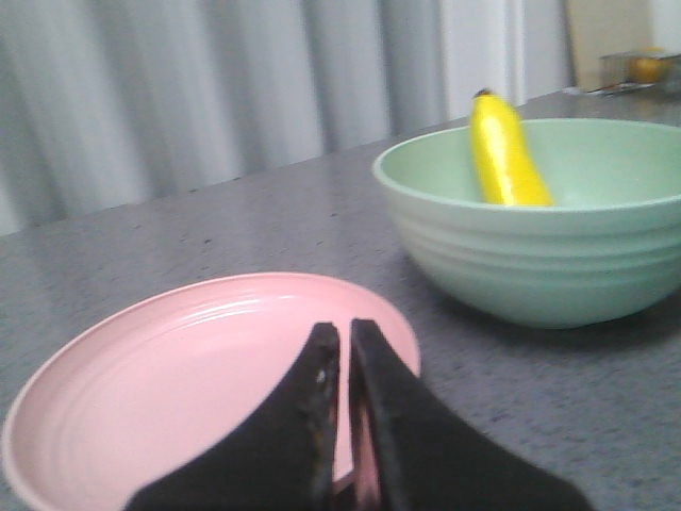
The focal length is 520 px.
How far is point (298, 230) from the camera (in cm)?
50.3
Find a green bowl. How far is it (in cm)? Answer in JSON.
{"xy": [532, 245], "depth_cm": 23.8}
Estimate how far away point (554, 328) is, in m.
0.291
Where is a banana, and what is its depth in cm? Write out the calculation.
Pixel: (502, 154)
Opposite edges: (473, 164), (526, 143)
Apparent size = √((526 − 473)² + (164 − 143)²) = 57 px
True size ≈ 3.9 cm
Distance from the camera = focal length × true size / apparent size = 520 × 3.9 / 57 = 35.6 cm
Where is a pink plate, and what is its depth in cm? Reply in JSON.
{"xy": [161, 373], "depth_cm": 30.1}
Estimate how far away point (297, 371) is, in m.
0.088
